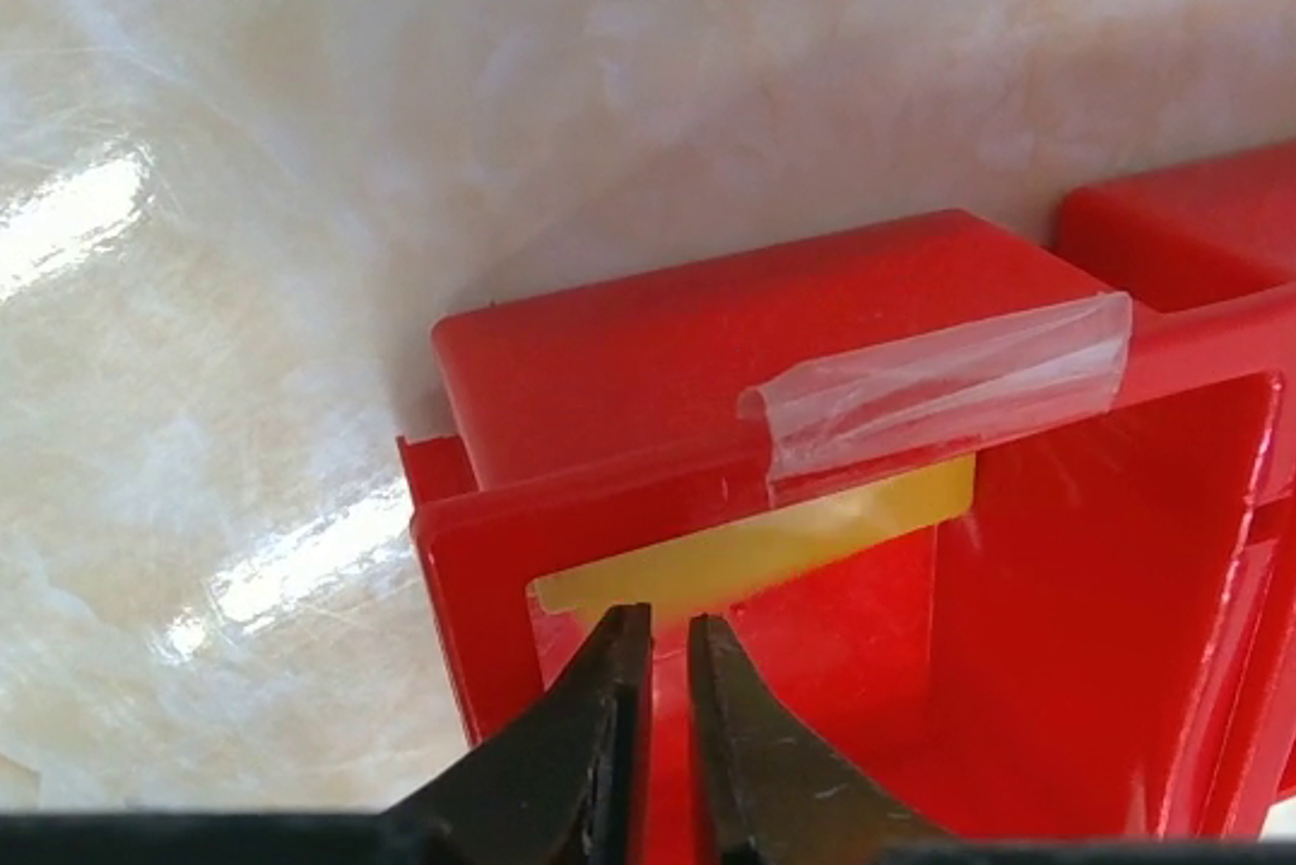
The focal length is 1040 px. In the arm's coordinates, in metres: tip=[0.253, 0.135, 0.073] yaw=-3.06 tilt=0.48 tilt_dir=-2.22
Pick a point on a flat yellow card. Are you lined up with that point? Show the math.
Flat yellow card: pixel (755, 550)
Where the gripper would land: (558, 459)
Offset right in the picture ~ 0.031 m
Offset up in the picture ~ -0.013 m
Picture right, in the arm's axes = (cos(yaw), sin(yaw)) = (cos(-3.06), sin(-3.06)) = (-0.997, -0.082)
Picture up, in the arm's axes = (-sin(yaw), cos(yaw)) = (0.082, -0.997)
Move = offset right * picture right + offset up * picture up = 0.031 * (-0.997, -0.082) + (-0.013) * (0.082, -0.997) = (-0.032, 0.010) m
New position = tip + move = (0.253, 0.135) + (-0.032, 0.010) = (0.221, 0.145) m
Distance to move = sqrt((-0.032)**2 + 0.010**2) = 0.034 m
Lined up (within 0.02 m)? 0.034 >= 0.02, so no
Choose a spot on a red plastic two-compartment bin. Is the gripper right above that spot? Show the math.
Red plastic two-compartment bin: pixel (707, 326)
Where the gripper would land: (558, 459)
Offset right in the picture ~ 0.016 m
Offset up in the picture ~ 0.037 m
Picture right, in the arm's axes = (cos(yaw), sin(yaw)) = (cos(-3.06), sin(-3.06)) = (-0.997, -0.082)
Picture up, in the arm's axes = (-sin(yaw), cos(yaw)) = (0.082, -0.997)
Move = offset right * picture right + offset up * picture up = 0.016 * (-0.997, -0.082) + 0.037 * (0.082, -0.997) = (-0.013, -0.038) m
New position = tip + move = (0.253, 0.135) + (-0.013, -0.038) = (0.240, 0.097) m
Distance to move = sqrt((-0.013)**2 + (-0.038)**2) = 0.040 m
Lined up (within 0.02 m)? 0.040 >= 0.02, so no
